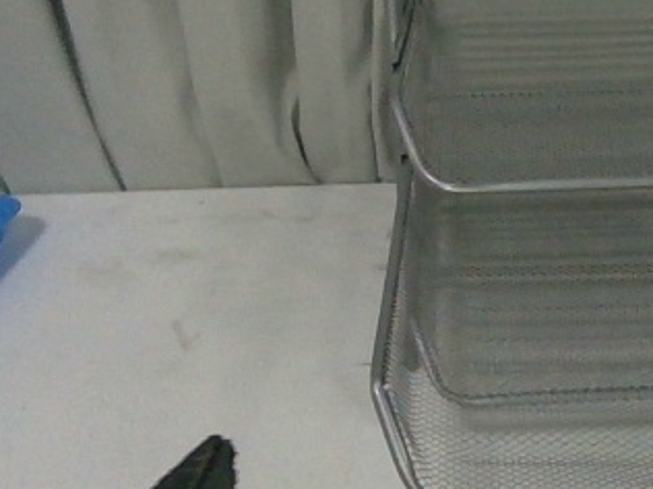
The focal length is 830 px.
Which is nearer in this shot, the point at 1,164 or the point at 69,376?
the point at 69,376

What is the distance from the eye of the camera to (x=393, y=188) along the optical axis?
2.547 feet

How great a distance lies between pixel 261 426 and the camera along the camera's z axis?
512 mm

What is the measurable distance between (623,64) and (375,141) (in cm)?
23.4

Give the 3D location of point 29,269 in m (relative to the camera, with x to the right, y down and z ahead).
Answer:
(-0.237, 0.020, 0.710)

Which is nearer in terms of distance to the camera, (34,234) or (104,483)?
(104,483)

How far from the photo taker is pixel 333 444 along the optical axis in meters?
0.489

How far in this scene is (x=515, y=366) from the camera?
0.527 metres

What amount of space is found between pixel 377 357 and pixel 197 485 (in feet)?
0.837

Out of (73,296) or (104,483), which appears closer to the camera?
(104,483)

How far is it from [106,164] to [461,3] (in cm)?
35.9

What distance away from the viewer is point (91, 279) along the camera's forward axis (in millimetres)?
684

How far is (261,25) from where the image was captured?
0.697m

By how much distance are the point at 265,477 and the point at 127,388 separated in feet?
0.436

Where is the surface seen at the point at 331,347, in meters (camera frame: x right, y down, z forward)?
(0.005, 0.071, 0.573)

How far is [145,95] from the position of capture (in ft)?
2.453

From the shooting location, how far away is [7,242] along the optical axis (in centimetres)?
75.3
